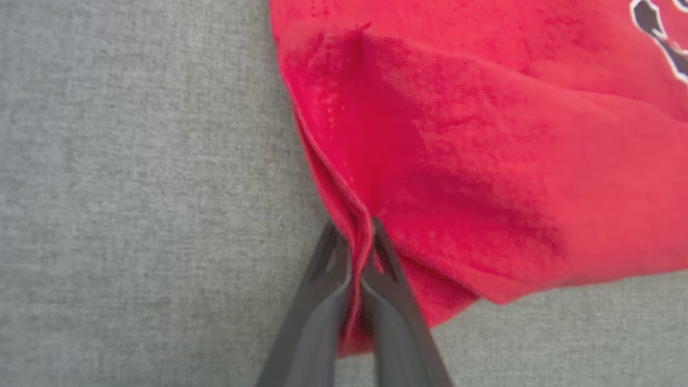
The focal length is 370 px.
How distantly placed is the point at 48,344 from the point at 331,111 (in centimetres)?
9.5

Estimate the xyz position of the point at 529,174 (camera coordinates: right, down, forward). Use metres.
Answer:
(0.058, -0.006, 0.113)

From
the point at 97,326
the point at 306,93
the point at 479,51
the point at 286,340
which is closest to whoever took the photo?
the point at 286,340

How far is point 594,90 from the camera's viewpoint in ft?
0.452

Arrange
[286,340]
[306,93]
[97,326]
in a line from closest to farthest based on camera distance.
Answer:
[286,340] → [97,326] → [306,93]

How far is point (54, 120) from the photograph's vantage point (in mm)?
91

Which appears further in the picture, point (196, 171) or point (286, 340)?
point (196, 171)

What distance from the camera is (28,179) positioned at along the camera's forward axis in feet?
0.285

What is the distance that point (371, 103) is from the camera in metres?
0.111

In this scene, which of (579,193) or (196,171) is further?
(579,193)

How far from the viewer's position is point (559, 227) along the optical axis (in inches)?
4.50

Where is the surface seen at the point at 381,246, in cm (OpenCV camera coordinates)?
(1.0, 1.4, 9.4)

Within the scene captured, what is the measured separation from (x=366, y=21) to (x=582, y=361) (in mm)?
141

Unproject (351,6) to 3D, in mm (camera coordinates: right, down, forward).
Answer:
(2, -62, 121)

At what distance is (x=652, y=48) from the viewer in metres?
0.147

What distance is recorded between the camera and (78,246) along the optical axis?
8.8 cm

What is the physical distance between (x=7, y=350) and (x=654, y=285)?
210 mm

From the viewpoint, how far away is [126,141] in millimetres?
95

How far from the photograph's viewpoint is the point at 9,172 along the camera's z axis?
86 millimetres

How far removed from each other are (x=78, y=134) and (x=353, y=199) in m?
0.073

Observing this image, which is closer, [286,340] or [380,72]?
[286,340]

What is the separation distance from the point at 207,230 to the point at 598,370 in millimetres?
145

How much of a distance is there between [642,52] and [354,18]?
0.119m
